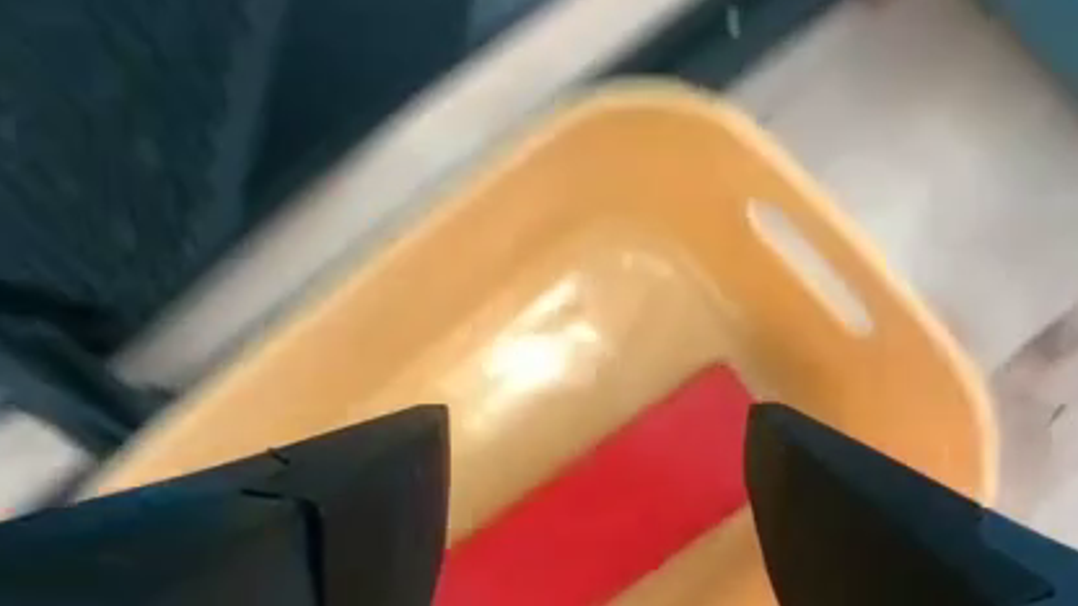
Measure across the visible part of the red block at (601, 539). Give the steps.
True size ≈ 2.7 cm
Endpoints: (557, 478), (631, 581)
Size in the image = √((631 - 557)² + (581 - 478)²) = 127 px
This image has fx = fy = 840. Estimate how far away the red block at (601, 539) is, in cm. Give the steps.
Depth = focal length · true size / size in the image = 840 · 2.7 / 127 = 17.9 cm
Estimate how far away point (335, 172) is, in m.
0.214
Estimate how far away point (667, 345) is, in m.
0.204
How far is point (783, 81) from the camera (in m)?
0.218
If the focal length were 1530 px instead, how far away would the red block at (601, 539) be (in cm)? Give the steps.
Depth = focal length · true size / size in the image = 1530 · 2.7 / 127 = 32.5 cm
